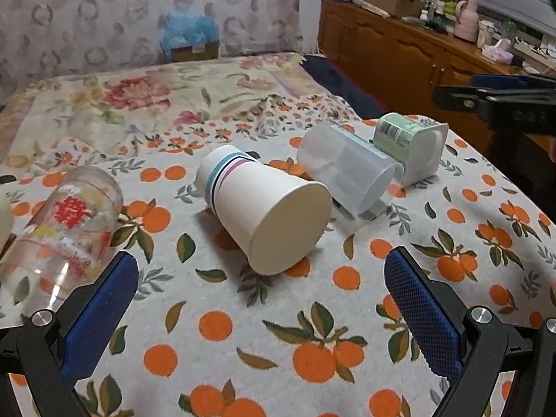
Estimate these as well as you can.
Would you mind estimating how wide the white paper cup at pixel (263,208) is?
0.057 meters
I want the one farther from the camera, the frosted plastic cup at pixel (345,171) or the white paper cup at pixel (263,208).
The frosted plastic cup
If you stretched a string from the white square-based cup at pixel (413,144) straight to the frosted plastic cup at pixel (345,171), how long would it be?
0.084 meters
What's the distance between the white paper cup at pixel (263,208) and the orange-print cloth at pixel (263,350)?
0.087 meters
